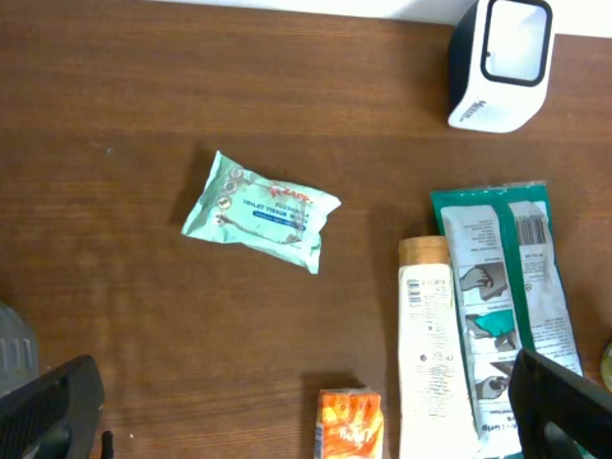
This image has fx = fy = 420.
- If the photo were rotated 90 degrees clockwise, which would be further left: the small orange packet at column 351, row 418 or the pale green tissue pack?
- the small orange packet
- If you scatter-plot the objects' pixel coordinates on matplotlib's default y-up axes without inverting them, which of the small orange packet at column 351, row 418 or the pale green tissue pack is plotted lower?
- the pale green tissue pack
